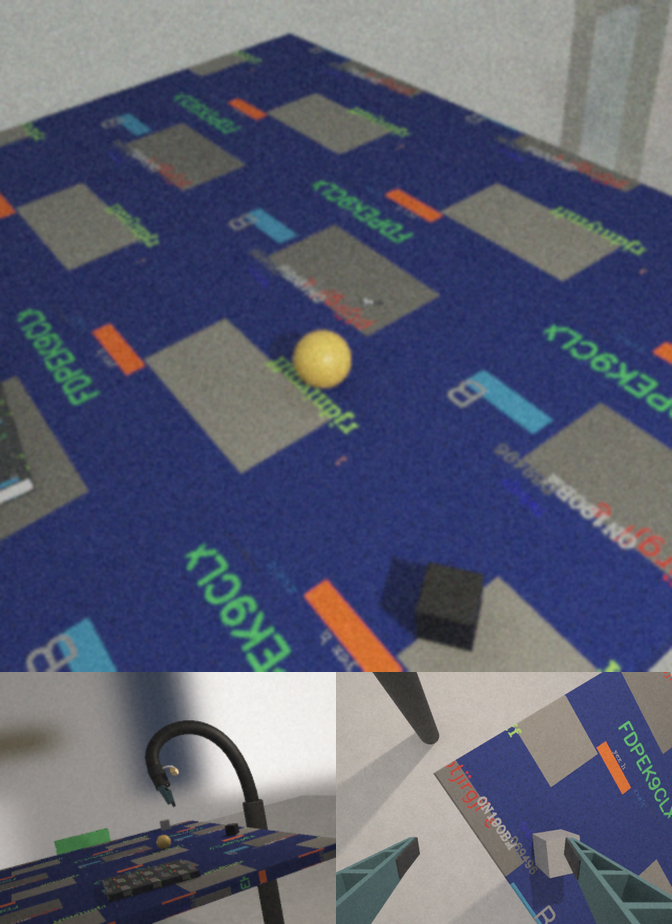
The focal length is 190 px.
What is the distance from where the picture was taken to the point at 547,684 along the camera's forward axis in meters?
1.03

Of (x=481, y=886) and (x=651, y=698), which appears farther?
(x=481, y=886)

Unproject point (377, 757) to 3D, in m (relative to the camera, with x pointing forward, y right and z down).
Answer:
(0.851, -0.571, -0.185)

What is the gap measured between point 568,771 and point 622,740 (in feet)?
0.29

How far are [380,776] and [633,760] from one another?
952 mm

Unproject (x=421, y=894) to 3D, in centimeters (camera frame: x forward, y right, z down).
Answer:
(89.5, -39.1, 45.8)

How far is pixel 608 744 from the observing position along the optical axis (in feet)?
0.78

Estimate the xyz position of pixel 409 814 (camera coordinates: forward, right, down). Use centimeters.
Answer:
(88.2, -43.8, 8.0)

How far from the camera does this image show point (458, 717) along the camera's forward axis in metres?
0.93

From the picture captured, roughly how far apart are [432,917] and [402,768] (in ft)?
2.36

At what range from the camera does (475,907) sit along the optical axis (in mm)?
950

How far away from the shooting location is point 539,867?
0.676 feet

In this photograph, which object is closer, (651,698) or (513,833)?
(513,833)

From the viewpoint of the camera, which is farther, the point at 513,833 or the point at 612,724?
the point at 612,724

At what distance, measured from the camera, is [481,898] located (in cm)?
95.7

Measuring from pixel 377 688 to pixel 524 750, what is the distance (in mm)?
974

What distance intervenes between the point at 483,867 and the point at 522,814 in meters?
0.83

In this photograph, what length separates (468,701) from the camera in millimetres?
936

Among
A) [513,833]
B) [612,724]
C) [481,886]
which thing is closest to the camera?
[513,833]

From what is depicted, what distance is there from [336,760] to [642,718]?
3.516ft

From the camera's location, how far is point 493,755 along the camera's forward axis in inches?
8.09

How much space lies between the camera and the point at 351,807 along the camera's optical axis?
2.724 feet

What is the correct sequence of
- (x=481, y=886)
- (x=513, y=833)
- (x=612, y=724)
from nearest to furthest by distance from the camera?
(x=513, y=833) < (x=612, y=724) < (x=481, y=886)
